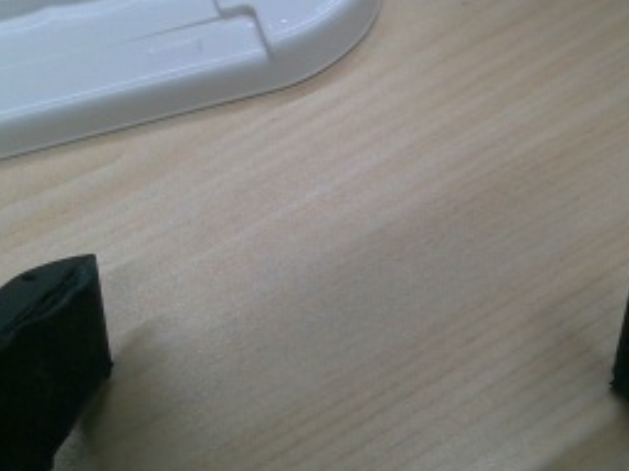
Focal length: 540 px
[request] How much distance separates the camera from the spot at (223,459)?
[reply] 0.093 m
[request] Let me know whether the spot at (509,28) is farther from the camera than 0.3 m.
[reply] no
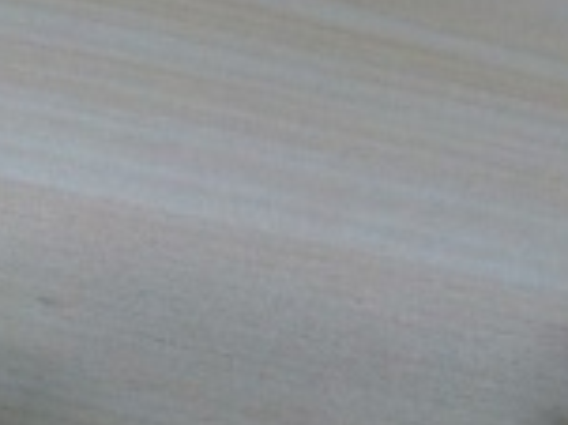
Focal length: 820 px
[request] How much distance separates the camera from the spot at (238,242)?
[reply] 0.118 m
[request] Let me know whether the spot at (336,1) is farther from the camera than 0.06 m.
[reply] yes
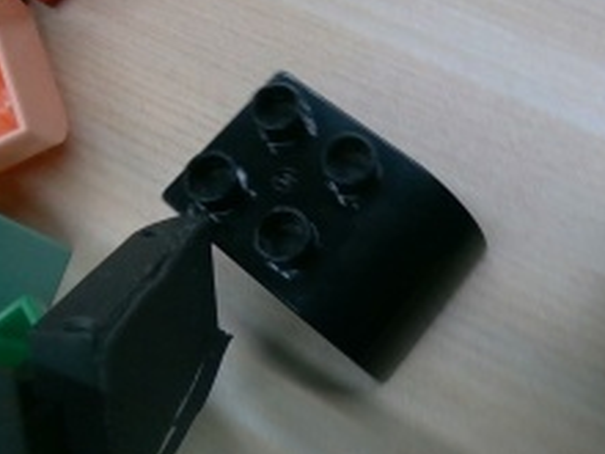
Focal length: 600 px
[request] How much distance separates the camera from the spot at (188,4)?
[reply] 0.144 m
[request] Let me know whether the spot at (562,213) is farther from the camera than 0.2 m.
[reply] no
